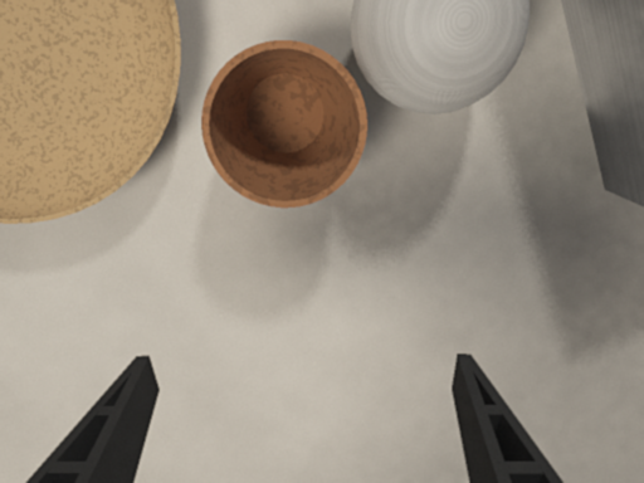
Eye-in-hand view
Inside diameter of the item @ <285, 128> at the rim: 1.9 in
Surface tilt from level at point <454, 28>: 9 degrees
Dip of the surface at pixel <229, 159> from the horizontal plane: 81 degrees
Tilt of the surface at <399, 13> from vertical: 53 degrees
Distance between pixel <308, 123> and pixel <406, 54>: 2.4 in
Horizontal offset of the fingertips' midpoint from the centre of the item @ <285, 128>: 2.3 in
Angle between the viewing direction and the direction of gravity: 20 degrees
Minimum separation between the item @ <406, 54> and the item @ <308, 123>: 0.2 in
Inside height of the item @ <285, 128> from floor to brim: 1.5 in
